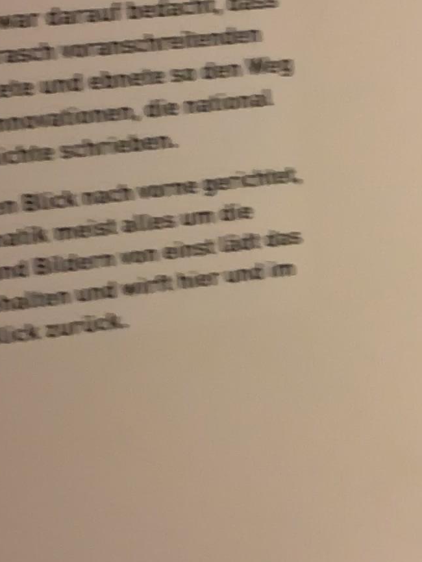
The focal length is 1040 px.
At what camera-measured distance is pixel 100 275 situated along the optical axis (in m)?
1.06

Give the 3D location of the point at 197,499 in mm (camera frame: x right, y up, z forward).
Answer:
(-14, -229, 1118)

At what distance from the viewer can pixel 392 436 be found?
1135 millimetres

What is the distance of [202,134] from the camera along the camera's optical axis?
3.43ft

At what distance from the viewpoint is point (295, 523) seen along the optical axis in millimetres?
1139

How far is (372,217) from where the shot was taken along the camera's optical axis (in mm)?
1087

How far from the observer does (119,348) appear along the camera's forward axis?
1075 millimetres

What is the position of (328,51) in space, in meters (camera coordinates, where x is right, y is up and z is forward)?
(0.12, 0.23, 1.05)

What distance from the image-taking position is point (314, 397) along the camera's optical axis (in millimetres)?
1114

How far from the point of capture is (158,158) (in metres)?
1.04

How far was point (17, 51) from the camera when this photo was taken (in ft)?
3.30
